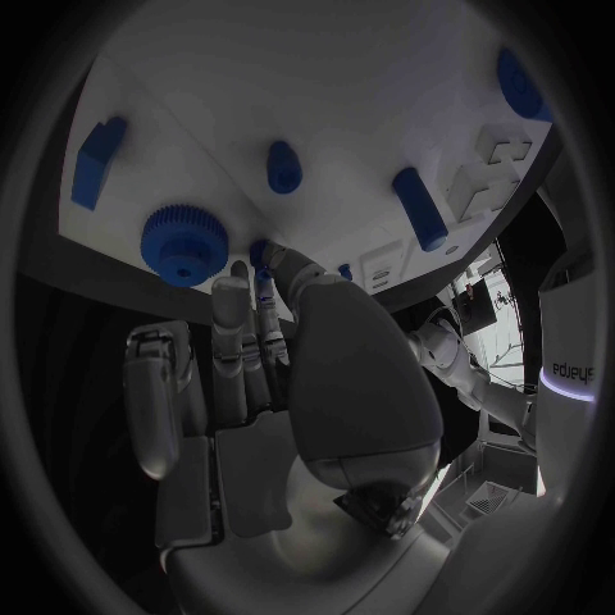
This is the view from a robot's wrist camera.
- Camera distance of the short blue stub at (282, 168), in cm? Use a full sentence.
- From the viewpoint of this photo, the short blue stub at (282, 168) is 5.3 cm away.
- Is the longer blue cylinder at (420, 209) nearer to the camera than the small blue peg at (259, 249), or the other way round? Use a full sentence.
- For the small blue peg at (259, 249) versus the longer blue cylinder at (420, 209), closer to the camera is the longer blue cylinder.
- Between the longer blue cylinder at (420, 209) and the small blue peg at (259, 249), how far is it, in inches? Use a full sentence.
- Taking depth into account, the small blue peg at (259, 249) and the longer blue cylinder at (420, 209) are 4.2 in apart.
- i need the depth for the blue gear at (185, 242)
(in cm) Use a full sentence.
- Relative to the camera, the blue gear at (185, 242) sits at a depth of 8.4 cm.
